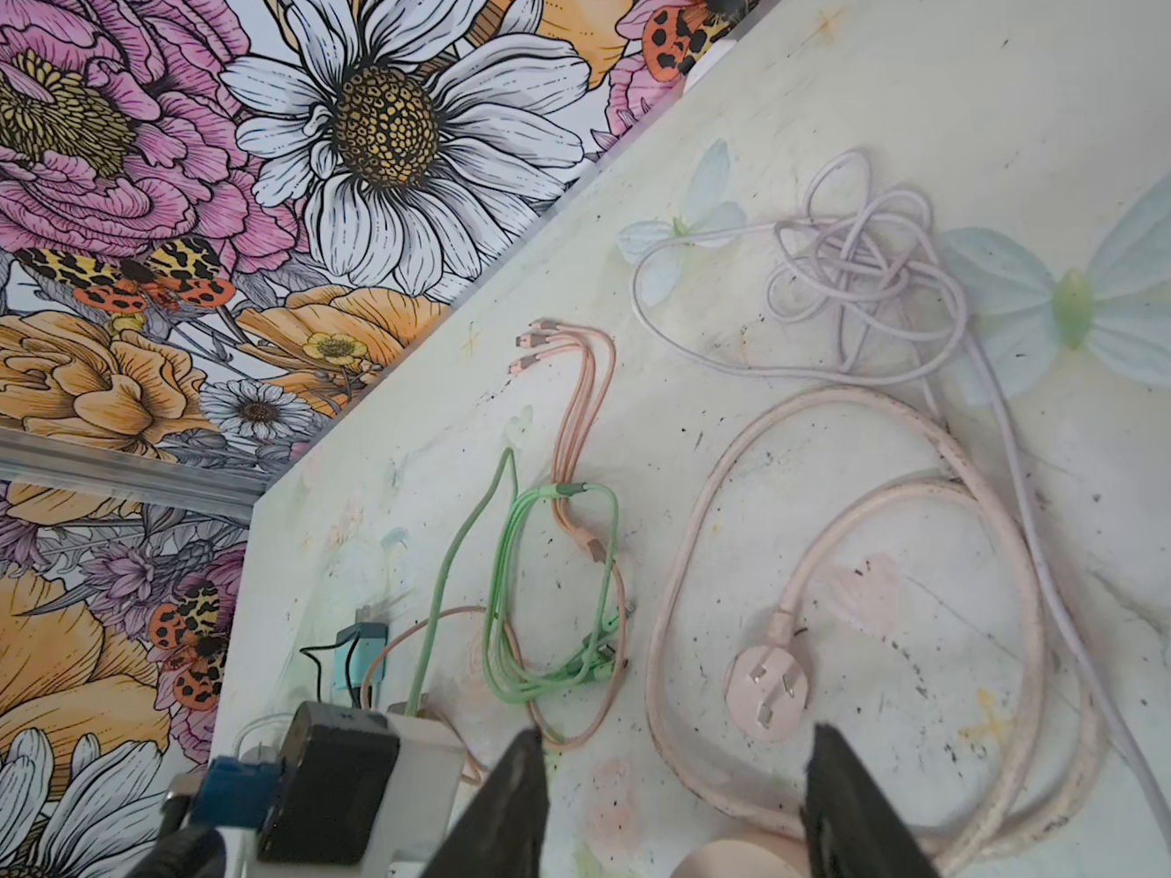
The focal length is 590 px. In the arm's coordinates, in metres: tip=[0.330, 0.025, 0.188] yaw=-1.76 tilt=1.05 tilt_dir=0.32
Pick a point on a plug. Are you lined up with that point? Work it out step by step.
Plug: at (764, 678)
Spot straight below the gripper: (976, 713)
Gap right in the picture ≈ -0.075 m
Gap up in the picture ≈ 0.011 m
Picture right, in the arm's axes = (cos(yaw), sin(yaw)) = (cos(-1.76), sin(-1.76)) = (-0.188, -0.982)
Picture up, in the arm's axes = (-sin(yaw), cos(yaw)) = (0.982, -0.188)
Move = gap right × picture right + gap up × picture up = -0.075 × (-0.188, -0.982) + 0.011 × (0.982, -0.188) = (0.025, 0.072) m
Goal = tip + move = (0.330, 0.025) + (0.025, 0.072) = (0.355, 0.097) m
Length of the move = √(0.025² + 0.072²) = 0.076 m
Lined up (within 0.02 m)? 0.076 ≥ 0.02, so no
